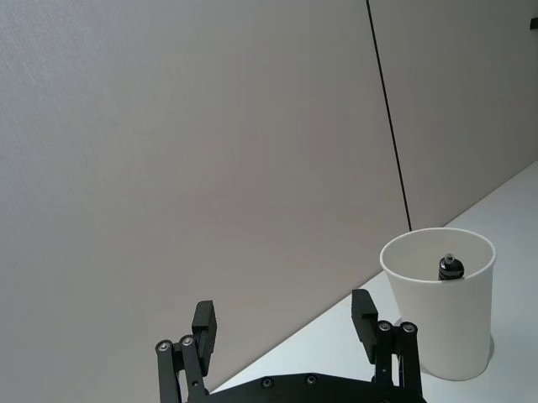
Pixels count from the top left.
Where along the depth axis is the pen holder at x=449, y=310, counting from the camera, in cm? 25.3 cm
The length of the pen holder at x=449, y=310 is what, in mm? 132 mm
